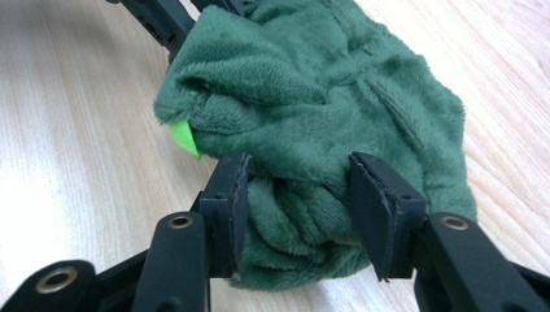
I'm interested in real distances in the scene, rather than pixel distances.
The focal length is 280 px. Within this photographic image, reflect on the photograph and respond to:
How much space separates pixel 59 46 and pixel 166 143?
10.7 cm

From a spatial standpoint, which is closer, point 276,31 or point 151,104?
point 276,31

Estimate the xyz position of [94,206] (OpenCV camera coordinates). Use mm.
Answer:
(-93, 26, 145)

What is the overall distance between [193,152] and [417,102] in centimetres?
10.1

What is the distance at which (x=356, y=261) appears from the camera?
0.400 ft

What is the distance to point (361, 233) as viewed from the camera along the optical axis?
8.3 centimetres

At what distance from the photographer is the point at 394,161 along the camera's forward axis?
0.115 metres

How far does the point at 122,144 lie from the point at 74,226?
1.89 inches

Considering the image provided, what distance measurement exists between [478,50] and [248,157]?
0.679 feet

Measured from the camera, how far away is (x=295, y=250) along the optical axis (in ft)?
0.353

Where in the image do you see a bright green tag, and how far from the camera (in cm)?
[184,138], 11.6 cm

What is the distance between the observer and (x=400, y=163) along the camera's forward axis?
11.5 cm

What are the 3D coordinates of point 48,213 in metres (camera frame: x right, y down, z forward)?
(-0.114, 0.029, 0.142)

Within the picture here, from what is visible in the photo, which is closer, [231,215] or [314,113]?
[231,215]

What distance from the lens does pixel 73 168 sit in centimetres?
15.2

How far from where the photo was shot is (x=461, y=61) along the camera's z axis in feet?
0.667

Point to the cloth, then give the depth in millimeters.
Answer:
(324, 98), 121 millimeters

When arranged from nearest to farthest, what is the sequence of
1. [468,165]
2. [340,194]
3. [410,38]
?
[340,194] < [468,165] < [410,38]

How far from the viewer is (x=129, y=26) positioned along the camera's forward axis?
7.76 inches
